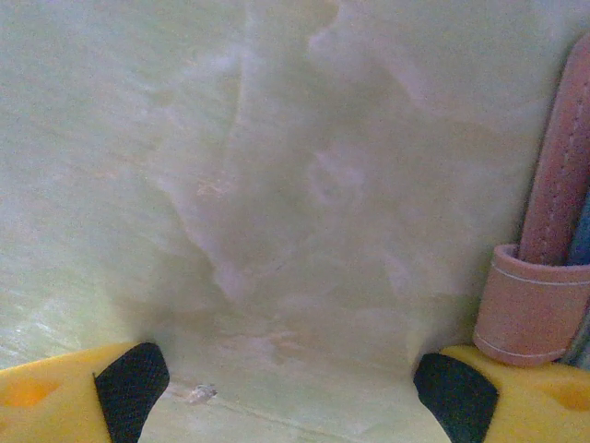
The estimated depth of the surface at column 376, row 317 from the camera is 3.1 inches.
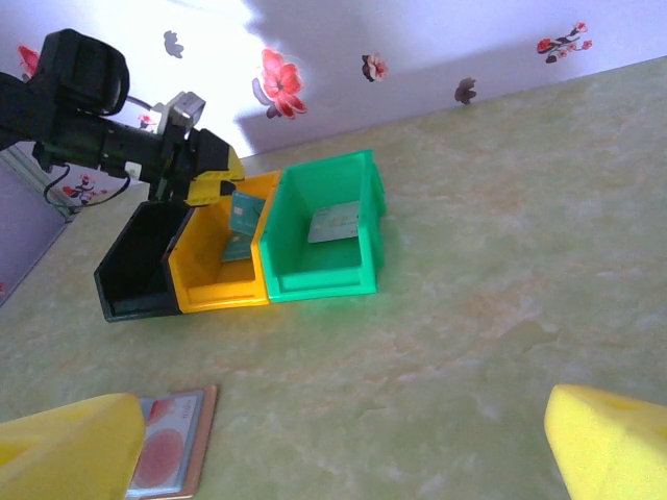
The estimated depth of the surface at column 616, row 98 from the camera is 20.9 inches.
